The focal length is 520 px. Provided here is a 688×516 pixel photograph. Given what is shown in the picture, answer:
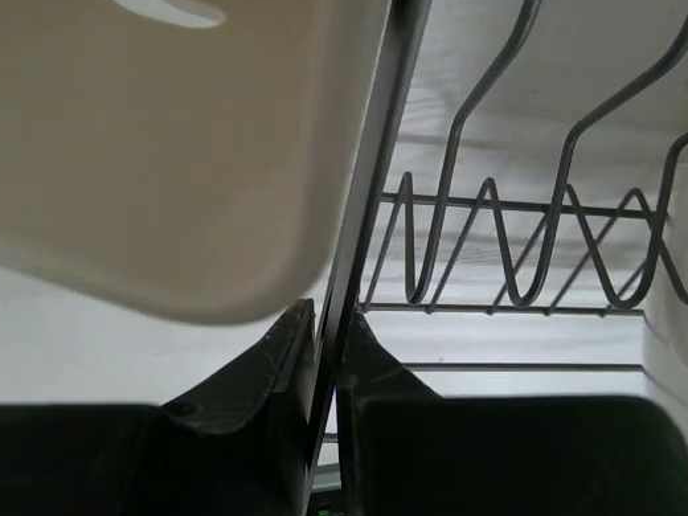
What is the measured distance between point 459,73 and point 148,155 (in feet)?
0.387

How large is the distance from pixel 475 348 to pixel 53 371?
0.757ft

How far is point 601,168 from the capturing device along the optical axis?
0.213 meters

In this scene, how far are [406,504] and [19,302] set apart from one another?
0.831 feet

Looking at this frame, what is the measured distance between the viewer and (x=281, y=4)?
163 millimetres

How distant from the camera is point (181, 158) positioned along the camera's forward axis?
0.200 meters

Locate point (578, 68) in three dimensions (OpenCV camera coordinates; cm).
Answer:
(8.2, -6.6, 17.9)

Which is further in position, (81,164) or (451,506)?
(81,164)

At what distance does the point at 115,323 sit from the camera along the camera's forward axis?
250 mm

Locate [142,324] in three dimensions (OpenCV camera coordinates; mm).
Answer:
(-99, 33, 253)

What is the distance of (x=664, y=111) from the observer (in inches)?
7.78

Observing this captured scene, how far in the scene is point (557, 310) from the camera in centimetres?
28.1

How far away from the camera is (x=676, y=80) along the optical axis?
0.188m

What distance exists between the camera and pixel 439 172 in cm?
20.5

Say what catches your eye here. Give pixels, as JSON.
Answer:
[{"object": "black rack wire", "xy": [367, 215]}]

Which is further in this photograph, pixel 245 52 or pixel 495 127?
pixel 495 127

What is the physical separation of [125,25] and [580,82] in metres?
0.154

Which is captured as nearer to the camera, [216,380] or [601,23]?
[216,380]
